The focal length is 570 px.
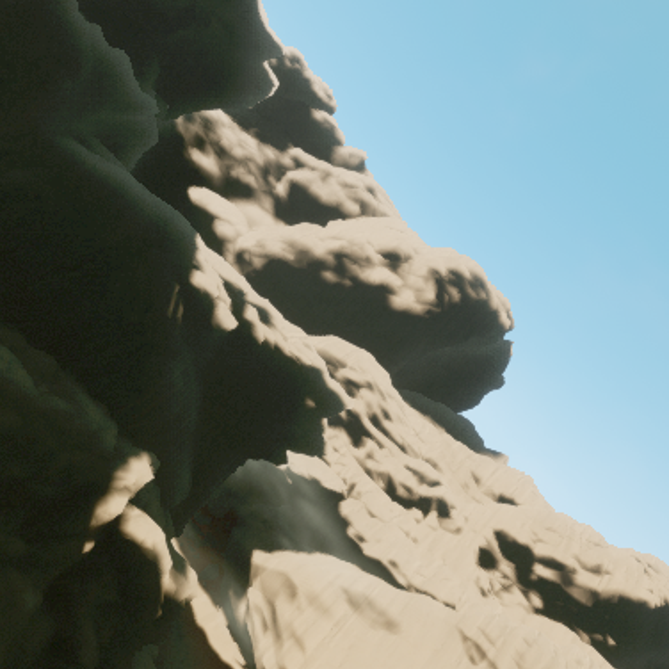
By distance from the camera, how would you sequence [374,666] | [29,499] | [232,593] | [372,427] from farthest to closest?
1. [372,427]
2. [232,593]
3. [374,666]
4. [29,499]

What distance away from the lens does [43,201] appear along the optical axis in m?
24.8

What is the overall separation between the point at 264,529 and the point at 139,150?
120 ft

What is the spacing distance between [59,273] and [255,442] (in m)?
17.5

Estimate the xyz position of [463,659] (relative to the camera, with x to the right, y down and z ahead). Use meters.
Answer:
(8.04, 20.52, 41.82)

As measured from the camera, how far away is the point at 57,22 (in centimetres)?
2266

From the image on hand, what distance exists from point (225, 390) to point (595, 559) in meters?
40.1

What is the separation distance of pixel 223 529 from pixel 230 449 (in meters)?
20.6

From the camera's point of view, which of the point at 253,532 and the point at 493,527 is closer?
the point at 253,532

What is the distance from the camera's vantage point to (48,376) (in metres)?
24.2

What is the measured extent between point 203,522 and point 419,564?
1889 centimetres

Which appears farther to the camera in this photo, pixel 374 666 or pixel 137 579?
pixel 374 666

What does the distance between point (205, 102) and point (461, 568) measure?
165 feet

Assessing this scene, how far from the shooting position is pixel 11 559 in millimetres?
18906

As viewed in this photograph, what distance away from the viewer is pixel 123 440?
86.1 feet

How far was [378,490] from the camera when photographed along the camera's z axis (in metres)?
57.7

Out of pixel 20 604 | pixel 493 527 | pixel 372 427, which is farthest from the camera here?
pixel 372 427

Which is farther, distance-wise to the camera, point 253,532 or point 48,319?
point 253,532

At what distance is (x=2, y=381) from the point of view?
20696 mm

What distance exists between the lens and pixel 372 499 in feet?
182

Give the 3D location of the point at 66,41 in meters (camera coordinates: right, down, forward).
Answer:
(-12.32, -13.39, 23.40)

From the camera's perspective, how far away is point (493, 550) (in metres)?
56.9

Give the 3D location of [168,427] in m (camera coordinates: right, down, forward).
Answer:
(-8.92, 4.78, 30.66)
